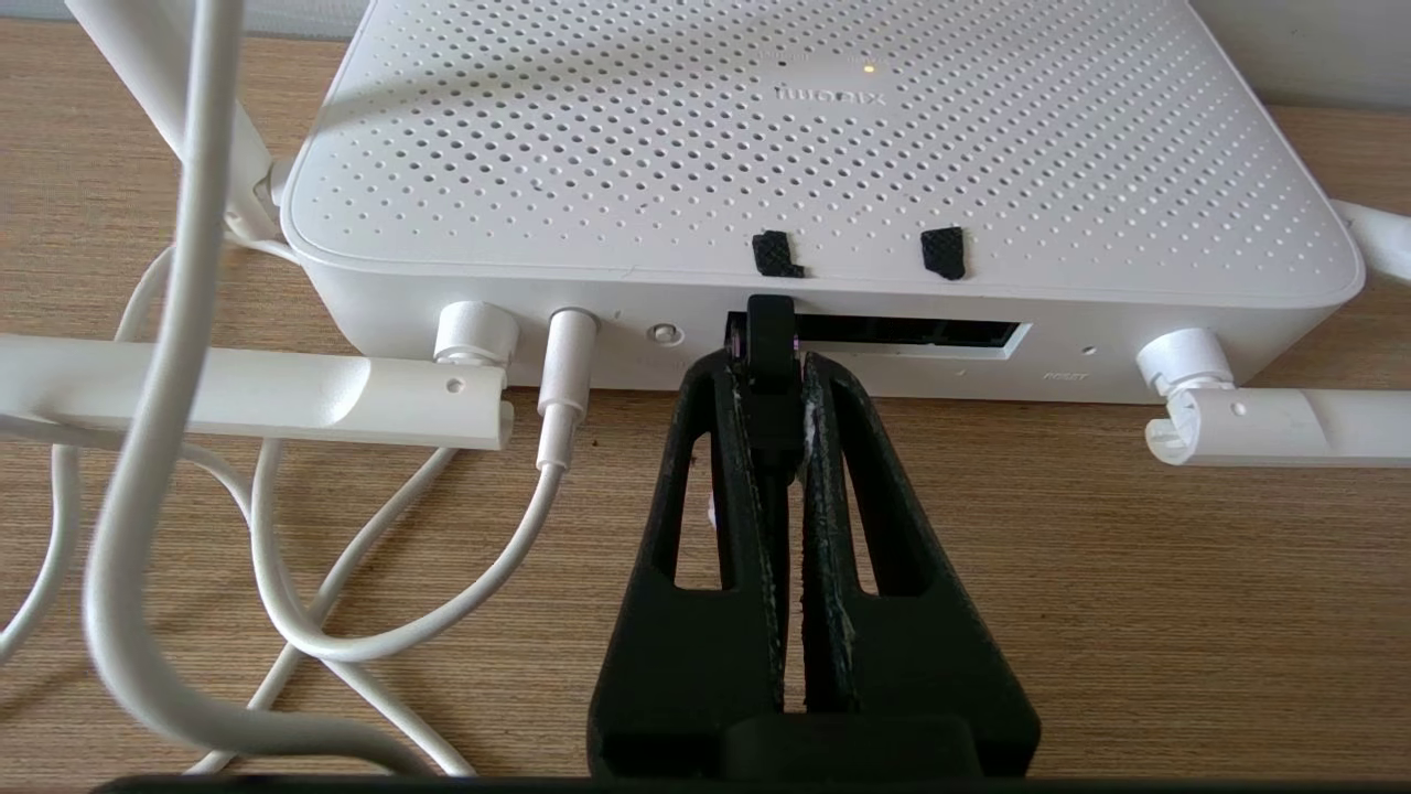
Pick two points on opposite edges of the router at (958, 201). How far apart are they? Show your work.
Actual size ≈ 19.8 cm
Edges: (281, 201), (1327, 201)
Size in pixels = 1327 - 281 = 1046 px
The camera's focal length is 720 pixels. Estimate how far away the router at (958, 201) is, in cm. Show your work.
Distance = focal length × actual size / size in pixels = 720 × 19.8 / 1046 = 13.6 cm
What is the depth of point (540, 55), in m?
0.148
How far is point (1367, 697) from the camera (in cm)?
12.0
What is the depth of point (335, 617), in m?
0.121
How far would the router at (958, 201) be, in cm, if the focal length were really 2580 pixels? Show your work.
Distance = focal length × actual size / size in pixels = 2580 × 19.8 / 1046 = 48.8 cm
